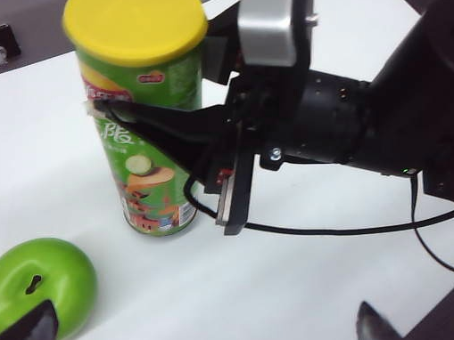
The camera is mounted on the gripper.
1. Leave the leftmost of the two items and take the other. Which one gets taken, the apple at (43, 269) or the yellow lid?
the yellow lid
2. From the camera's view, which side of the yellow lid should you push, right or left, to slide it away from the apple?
left
